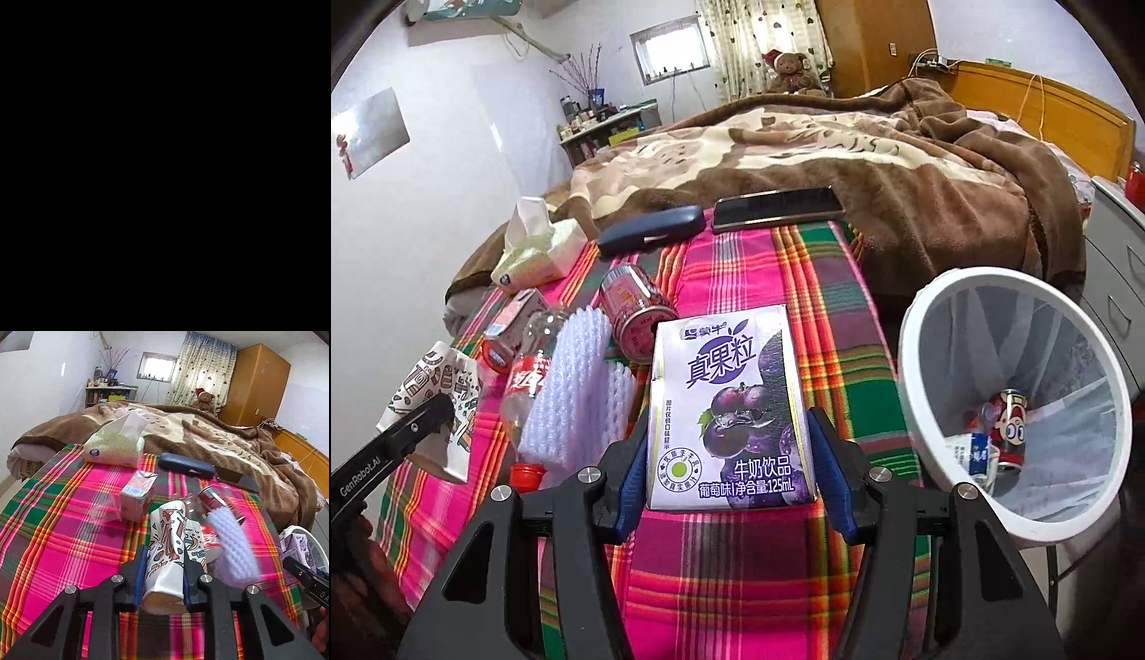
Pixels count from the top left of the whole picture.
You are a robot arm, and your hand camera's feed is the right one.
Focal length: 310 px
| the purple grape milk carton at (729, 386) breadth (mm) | 48 |
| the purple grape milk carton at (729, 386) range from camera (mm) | 98 |
